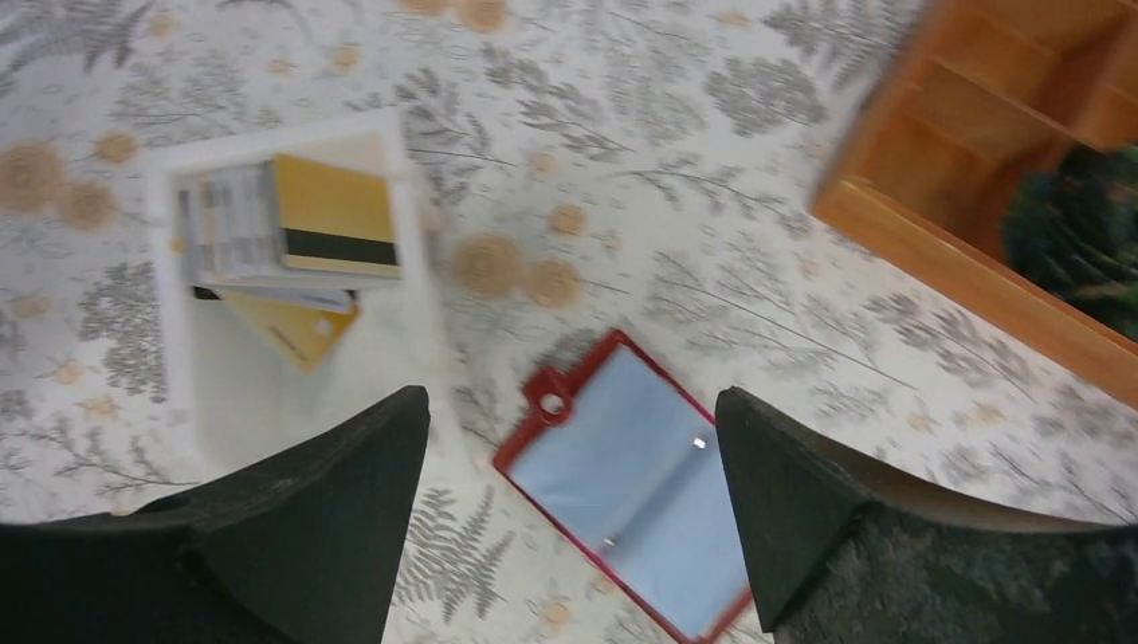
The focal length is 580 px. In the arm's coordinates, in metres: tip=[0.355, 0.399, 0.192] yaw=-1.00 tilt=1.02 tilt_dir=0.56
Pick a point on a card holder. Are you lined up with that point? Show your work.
Card holder: at (609, 455)
Where the gripper would land if lowered straight down: (573, 406)
Error right in the image: about 0.019 m
Error up in the image: about -0.025 m
Image right, in the arm's axes = (cos(yaw), sin(yaw)) = (cos(-1.00), sin(-1.00)) = (0.540, -0.841)
Image up, in the arm's axes = (-sin(yaw), cos(yaw)) = (0.841, 0.540)
Move = error right * image right + error up * image up = 0.019 * (0.540, -0.841) + (-0.025) * (0.841, 0.540) = (-0.011, -0.029) m
Target = tip + move = (0.355, 0.399) + (-0.011, -0.029) = (0.344, 0.370) m
Distance to move = sqrt((-0.011)^2 + (-0.029)^2) = 0.031 m
Lined up (within 0.02 m)? 0.031 >= 0.02, so no
